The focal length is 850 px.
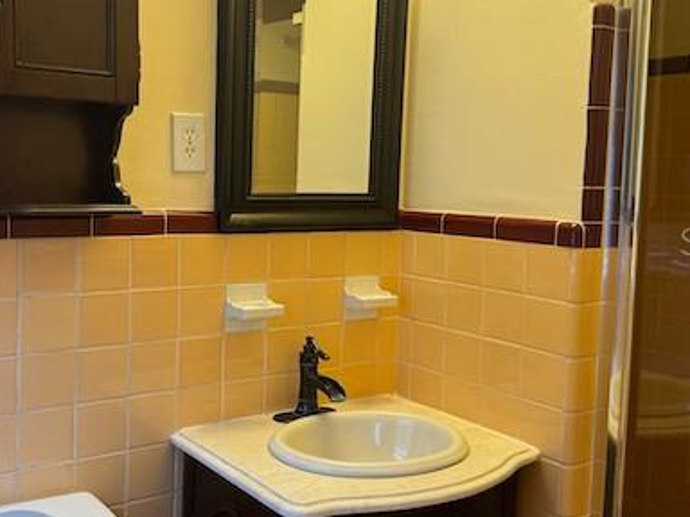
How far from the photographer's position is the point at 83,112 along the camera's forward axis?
161cm

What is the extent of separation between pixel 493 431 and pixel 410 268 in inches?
17.6

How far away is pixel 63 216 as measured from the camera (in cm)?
161

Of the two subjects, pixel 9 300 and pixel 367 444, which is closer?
pixel 9 300

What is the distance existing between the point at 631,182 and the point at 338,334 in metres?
0.76

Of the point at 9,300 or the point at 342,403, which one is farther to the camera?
the point at 342,403

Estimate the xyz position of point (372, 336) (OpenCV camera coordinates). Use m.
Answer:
(0.07, 0.20, 2.15)

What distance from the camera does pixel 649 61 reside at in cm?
179

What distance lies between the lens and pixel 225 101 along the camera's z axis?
5.97 feet

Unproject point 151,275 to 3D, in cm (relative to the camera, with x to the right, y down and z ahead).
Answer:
(-41, 4, 177)

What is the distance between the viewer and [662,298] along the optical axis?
7.32ft

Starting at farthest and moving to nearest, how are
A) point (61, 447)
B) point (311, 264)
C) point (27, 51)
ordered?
point (311, 264) → point (61, 447) → point (27, 51)

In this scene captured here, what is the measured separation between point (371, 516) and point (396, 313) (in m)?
0.73

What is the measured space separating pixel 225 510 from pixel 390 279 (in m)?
0.73

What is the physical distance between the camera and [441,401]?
208cm

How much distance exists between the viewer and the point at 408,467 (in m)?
1.64

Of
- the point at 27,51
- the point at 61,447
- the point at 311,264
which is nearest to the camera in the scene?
the point at 27,51

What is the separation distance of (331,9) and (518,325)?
0.84 metres

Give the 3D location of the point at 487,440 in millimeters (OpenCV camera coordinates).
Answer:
(308, 397, 1884)

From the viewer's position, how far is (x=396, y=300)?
6.96 ft

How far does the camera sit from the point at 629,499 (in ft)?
7.41

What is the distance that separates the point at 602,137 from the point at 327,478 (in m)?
0.88

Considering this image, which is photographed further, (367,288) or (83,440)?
(367,288)
